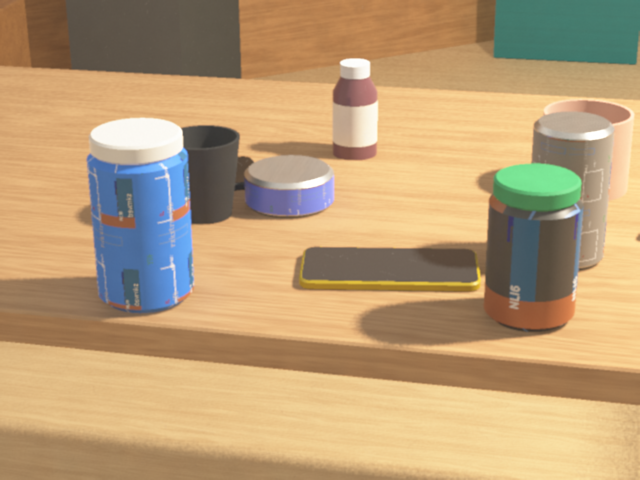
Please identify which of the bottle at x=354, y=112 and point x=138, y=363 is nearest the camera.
the bottle at x=354, y=112
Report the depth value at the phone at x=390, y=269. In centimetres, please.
about 105.6 centimetres
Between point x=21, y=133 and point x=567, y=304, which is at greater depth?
point x=21, y=133
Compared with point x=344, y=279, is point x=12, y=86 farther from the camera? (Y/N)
Y
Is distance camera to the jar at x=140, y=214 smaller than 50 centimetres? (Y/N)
N
